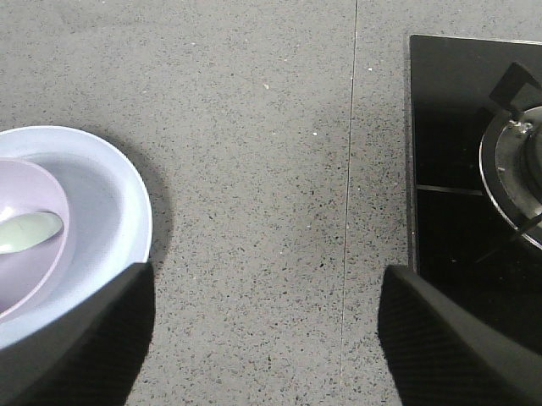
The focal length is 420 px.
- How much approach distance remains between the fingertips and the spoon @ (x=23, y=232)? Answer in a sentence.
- In the pointing direction, the distance still to close between the jaws and the spoon @ (x=23, y=232) is 20.2 cm.
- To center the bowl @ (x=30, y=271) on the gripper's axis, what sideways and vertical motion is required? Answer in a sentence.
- The sideways and vertical offset from the gripper's axis to the bowl @ (x=30, y=271) is 19.7 cm left and 11.6 cm down.
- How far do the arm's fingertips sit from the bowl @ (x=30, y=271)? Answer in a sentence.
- The bowl @ (x=30, y=271) is located 30.5 cm from the end effector's fingertips.
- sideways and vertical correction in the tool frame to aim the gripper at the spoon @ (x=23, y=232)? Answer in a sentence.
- The alignment correction needed for the spoon @ (x=23, y=232) in gripper coordinates is 19.6 cm left and 8.1 cm down.
